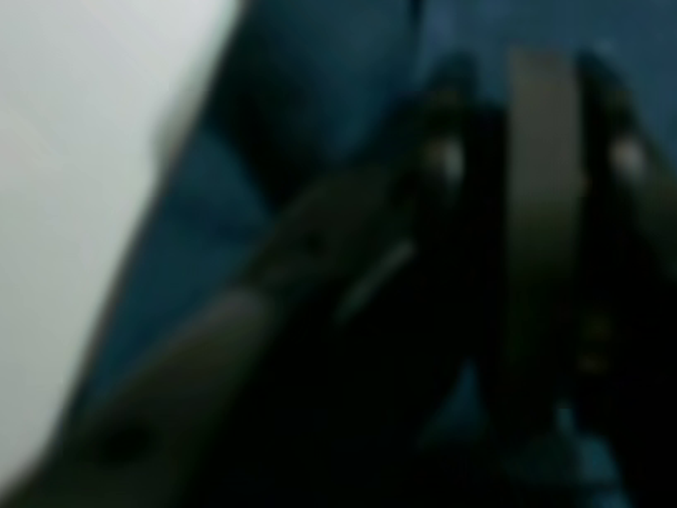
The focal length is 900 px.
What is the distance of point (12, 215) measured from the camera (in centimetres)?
12.8

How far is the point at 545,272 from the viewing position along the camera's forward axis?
97mm

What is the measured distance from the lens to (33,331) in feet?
0.418

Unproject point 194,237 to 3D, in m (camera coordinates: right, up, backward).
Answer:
(-0.019, 0.003, -0.128)

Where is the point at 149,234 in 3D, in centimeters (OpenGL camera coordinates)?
(-2.5, 0.3, -12.9)

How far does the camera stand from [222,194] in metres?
0.126

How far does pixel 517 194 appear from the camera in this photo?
0.096m

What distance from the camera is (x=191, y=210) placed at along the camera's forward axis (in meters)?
0.127

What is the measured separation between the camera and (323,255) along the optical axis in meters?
0.087

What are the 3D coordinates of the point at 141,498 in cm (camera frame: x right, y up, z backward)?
(-1.2, -1.6, -6.3)

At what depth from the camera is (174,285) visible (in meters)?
0.128

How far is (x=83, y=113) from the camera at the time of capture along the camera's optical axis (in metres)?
0.129
